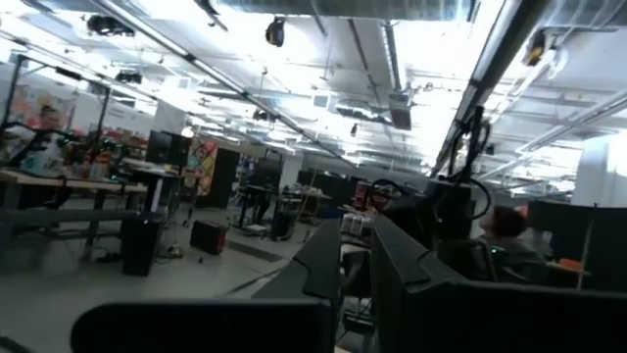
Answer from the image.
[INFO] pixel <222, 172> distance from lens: 6.0m
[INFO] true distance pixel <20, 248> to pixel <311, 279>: 4.2m
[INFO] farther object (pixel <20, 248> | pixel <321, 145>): pixel <321, 145>
